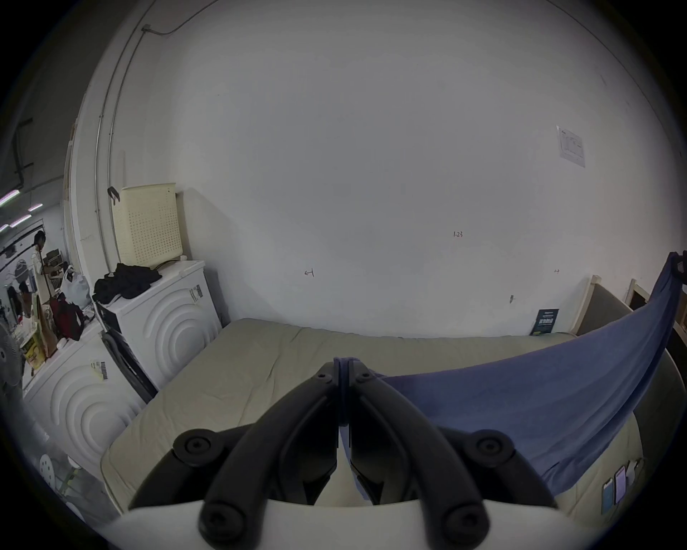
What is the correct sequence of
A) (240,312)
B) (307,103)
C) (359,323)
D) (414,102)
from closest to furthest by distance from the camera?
1. (414,102)
2. (307,103)
3. (359,323)
4. (240,312)

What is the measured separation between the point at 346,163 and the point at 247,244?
2.070ft

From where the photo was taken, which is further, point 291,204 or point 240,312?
point 240,312

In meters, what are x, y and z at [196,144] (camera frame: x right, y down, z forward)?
(-0.860, -0.768, 0.813)

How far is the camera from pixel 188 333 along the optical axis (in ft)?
2.702

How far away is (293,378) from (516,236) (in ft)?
3.530

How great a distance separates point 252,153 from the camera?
78.2 centimetres

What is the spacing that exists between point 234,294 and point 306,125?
0.988 m

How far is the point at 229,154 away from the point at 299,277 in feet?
2.418

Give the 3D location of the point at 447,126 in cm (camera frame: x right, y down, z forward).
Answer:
(40.0, -57.7, 57.8)

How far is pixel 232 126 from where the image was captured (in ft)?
2.437

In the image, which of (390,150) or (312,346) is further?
(312,346)

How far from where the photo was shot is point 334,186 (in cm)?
77.1

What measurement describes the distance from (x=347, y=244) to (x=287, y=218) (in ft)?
0.967

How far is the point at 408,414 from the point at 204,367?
36.31 inches

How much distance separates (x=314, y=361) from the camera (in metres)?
0.751

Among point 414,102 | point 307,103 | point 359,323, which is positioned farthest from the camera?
point 359,323

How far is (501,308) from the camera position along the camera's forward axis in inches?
30.70

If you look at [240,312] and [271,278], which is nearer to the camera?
[271,278]

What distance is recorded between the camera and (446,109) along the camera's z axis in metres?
0.549

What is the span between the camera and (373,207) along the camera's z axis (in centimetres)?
76.9

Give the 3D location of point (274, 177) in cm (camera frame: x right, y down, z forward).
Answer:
(-30.7, -43.9, 80.8)

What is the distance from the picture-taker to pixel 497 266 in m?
0.723
